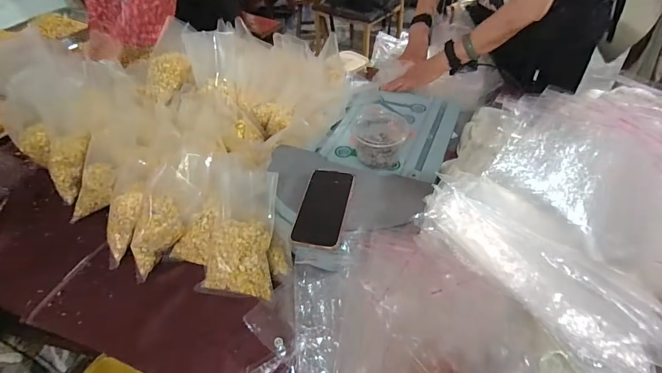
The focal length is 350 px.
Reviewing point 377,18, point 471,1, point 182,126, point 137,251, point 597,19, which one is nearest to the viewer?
point 137,251

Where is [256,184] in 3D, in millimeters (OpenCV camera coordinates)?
(-138, -3, 637)

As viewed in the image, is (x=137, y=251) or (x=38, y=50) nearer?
(x=137, y=251)

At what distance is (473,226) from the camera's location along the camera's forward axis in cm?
43.4

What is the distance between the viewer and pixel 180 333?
58.0 cm

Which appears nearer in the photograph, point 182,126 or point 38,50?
point 182,126

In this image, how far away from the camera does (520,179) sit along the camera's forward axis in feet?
1.814

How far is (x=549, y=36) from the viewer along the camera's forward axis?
2.795ft

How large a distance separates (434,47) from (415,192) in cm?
62.2

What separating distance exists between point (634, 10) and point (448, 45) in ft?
2.134

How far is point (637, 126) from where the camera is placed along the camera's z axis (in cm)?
46.9

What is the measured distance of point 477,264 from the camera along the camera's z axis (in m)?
0.425

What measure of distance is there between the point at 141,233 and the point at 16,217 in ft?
1.129

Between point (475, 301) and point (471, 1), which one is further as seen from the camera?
point (471, 1)

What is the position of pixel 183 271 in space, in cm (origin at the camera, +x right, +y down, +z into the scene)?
(-27.4, 15.8, 64.1)

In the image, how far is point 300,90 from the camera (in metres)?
0.795

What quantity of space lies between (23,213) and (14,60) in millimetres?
592

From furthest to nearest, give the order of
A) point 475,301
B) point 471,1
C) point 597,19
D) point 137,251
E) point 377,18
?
point 377,18, point 471,1, point 597,19, point 137,251, point 475,301

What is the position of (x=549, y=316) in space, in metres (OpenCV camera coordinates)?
(0.239, 0.142, 0.377)

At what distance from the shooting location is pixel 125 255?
650mm

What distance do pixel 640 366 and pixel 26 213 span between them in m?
1.056

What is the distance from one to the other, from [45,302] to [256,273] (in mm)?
375

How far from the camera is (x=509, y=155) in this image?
1.830 ft
